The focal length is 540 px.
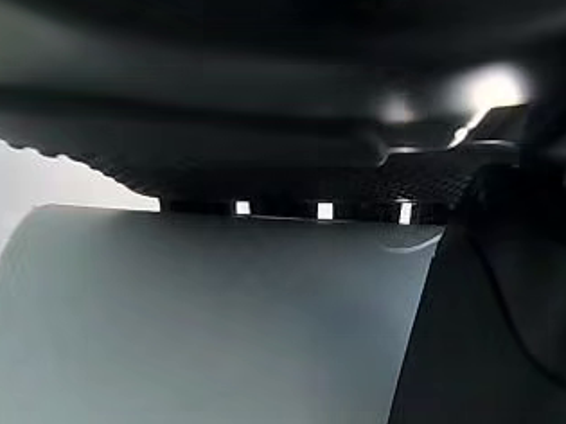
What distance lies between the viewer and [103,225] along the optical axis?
93 mm

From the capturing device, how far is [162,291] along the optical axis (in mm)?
85

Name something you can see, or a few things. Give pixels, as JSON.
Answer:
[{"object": "cup", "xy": [193, 410]}]

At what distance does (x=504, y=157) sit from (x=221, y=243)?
0.045 metres

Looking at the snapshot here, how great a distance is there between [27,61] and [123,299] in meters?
0.037

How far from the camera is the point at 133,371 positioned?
8.0cm

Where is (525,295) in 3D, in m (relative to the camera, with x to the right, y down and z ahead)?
(0.025, 0.008, 0.053)

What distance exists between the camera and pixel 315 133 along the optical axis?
6.1 cm

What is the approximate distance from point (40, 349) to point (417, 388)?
0.180ft

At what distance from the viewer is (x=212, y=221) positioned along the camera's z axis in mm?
95

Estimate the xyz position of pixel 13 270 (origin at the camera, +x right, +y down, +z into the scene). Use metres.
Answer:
(-0.041, 0.009, 0.088)

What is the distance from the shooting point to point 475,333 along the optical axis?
0.191 ft

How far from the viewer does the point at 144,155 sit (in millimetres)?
71

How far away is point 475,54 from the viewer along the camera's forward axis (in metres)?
0.052

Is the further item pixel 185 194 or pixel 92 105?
pixel 185 194

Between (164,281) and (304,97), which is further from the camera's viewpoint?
(164,281)

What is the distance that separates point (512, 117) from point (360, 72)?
0.022 m
